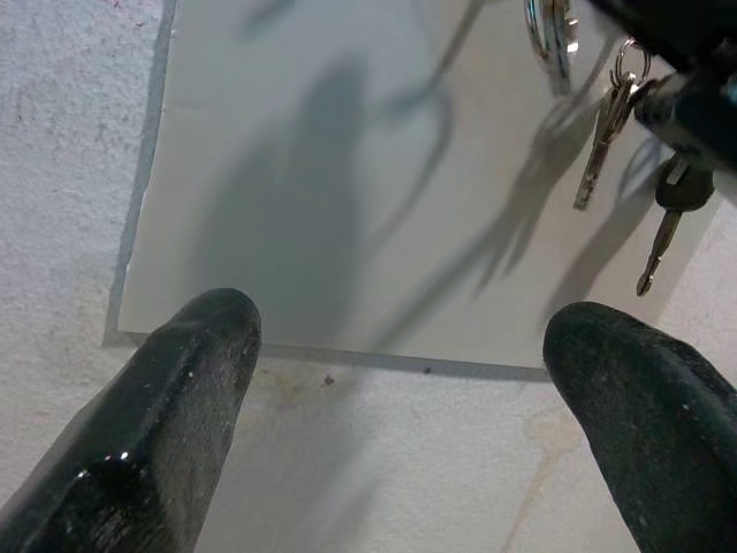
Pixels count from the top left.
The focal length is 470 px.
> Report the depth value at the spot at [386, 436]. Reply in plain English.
10.3 inches.
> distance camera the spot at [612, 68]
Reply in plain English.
Maybe 8.4 inches.
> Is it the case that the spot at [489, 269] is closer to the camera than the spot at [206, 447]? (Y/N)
N
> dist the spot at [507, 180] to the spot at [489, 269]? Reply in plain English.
That's roughly 1.8 inches.
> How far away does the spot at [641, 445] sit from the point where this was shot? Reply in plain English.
About 2.9 inches from the camera.
